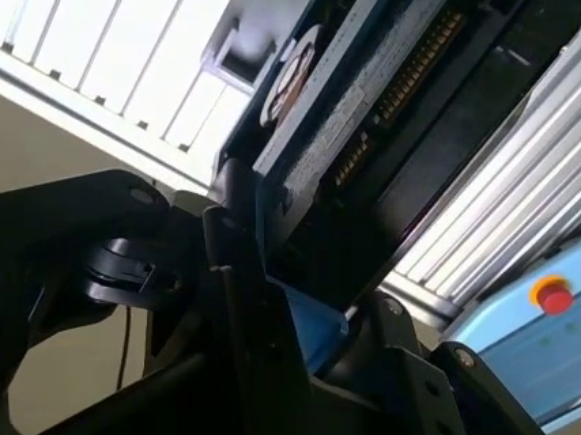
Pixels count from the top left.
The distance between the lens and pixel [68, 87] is 0.435 m.
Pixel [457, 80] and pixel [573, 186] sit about 0.467 m from each other.
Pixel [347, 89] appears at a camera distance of 0.136 m.
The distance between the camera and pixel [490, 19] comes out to 0.108 m.
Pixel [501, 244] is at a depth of 0.542 m.
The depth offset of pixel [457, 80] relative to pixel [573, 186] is -0.405 m.
